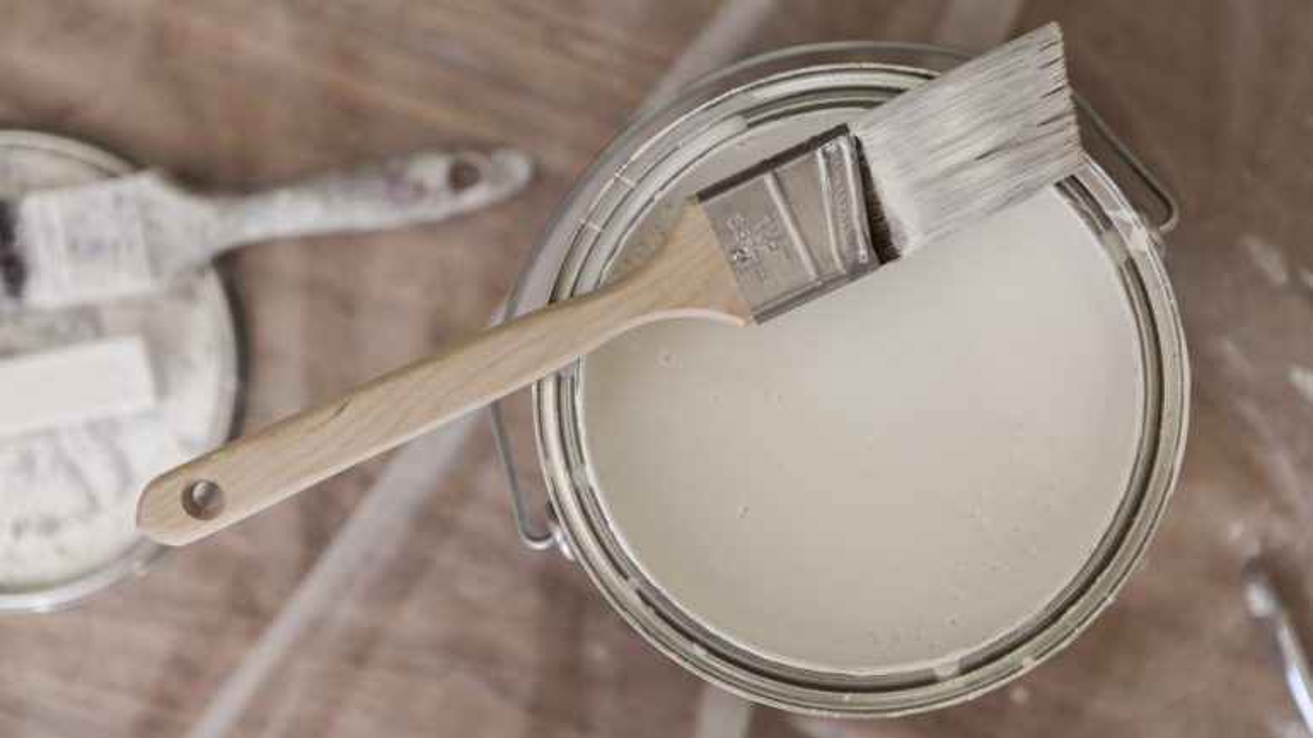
Input: Does a 40 centimetres opening suffice to grasp the open paint can at (858, 423) across its width?
Output: Yep
Input: Please, the length of the paint brush at (696, 270)? No need to be exact.
Output: I'd say 25 centimetres.
Input: How about the metal paint tin at (595, 259), does it exceed 10 centimetres across?
Output: Yep
Input: What size is the wooden brush handle at (439, 391) along its longest edge? No need to be exact.
Output: close to 16 centimetres
Input: Please, the length of the can handle at (836, 46)? No need to be exact.
Output: Roughly 19 centimetres.
Input: Range to the open paint can at (858, 423)? No need to be exact.
Output: 47 centimetres.
